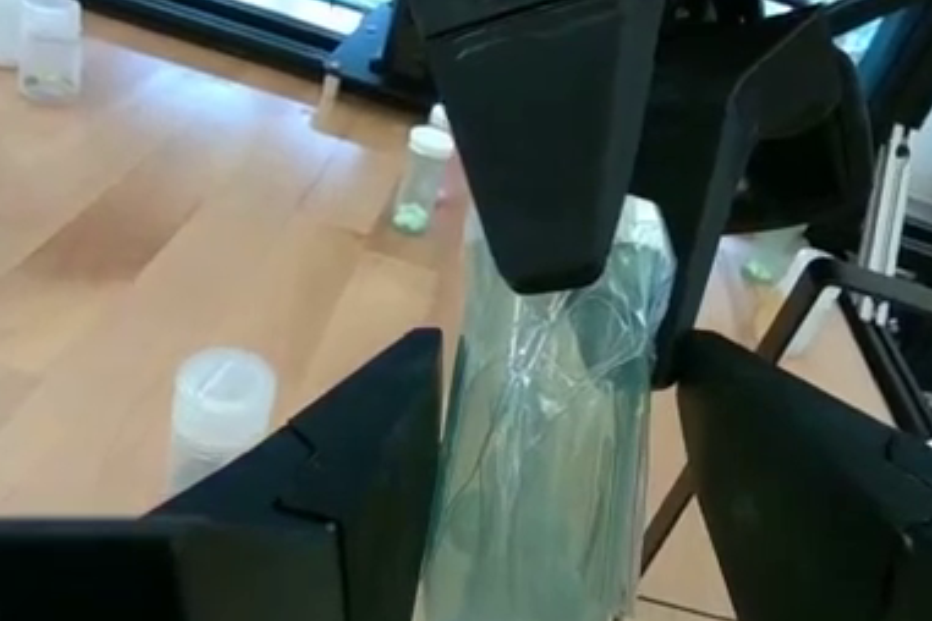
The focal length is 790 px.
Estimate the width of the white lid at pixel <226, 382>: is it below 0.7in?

no

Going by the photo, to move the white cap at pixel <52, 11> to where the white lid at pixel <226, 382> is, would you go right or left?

right

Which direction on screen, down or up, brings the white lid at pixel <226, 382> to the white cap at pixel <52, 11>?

up

